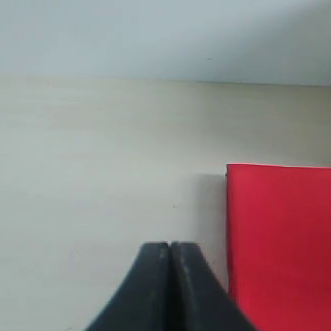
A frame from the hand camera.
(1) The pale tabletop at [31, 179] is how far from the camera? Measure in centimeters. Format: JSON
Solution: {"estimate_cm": 47.9}
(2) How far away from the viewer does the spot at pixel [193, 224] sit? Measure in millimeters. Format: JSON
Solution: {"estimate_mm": 421}
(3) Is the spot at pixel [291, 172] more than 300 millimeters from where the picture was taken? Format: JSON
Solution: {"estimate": true}
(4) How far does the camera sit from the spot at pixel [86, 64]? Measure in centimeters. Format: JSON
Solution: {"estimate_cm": 67.3}
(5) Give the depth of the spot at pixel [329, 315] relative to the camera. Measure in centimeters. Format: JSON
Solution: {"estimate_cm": 32.3}
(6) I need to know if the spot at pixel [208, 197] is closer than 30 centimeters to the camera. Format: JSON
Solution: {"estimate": false}
